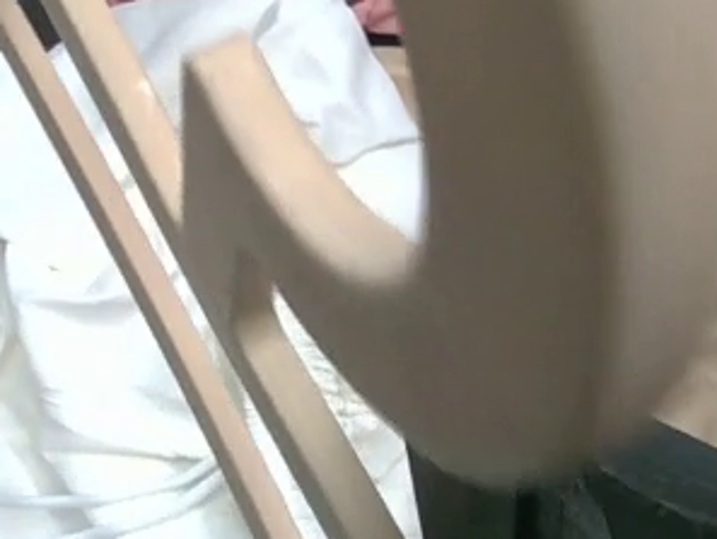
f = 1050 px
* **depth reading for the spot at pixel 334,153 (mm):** 445
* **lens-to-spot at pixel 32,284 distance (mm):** 427
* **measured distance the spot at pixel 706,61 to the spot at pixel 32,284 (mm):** 411
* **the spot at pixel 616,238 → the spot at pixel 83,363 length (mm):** 385
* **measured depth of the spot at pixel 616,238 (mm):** 50
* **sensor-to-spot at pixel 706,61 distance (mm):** 45
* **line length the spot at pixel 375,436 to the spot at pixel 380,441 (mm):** 3
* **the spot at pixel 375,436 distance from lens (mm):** 395
